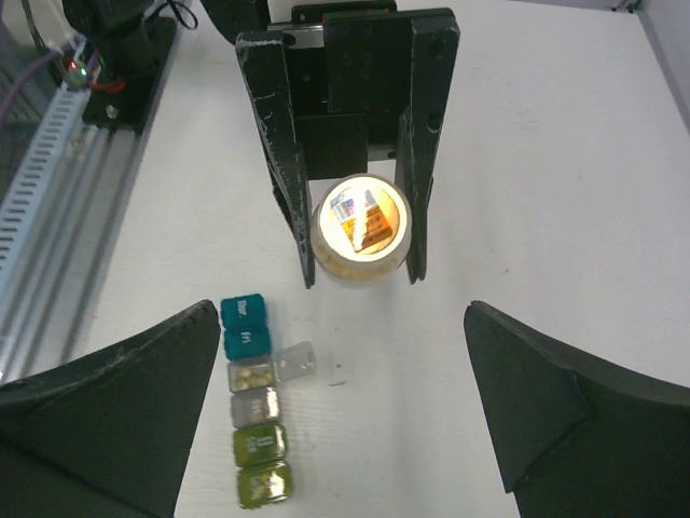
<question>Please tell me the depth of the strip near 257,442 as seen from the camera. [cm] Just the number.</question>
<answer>33.3</answer>
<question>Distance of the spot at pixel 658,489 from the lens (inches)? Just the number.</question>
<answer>2.5</answer>
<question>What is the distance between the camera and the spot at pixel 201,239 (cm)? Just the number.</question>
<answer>43.4</answer>
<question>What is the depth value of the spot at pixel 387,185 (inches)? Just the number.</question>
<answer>7.0</answer>
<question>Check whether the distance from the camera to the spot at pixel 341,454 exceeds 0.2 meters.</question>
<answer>Yes</answer>
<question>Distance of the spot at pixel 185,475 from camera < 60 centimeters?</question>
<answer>Yes</answer>
